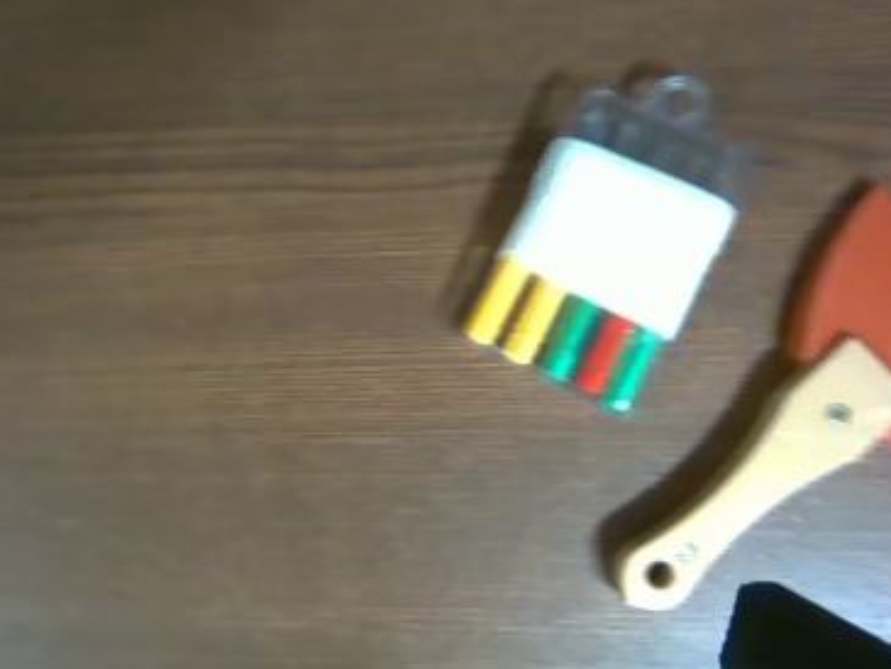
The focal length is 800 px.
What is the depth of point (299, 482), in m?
0.331
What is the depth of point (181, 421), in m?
0.338
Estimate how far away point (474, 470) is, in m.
0.323
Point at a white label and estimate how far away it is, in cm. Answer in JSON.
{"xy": [621, 230], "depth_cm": 29.7}
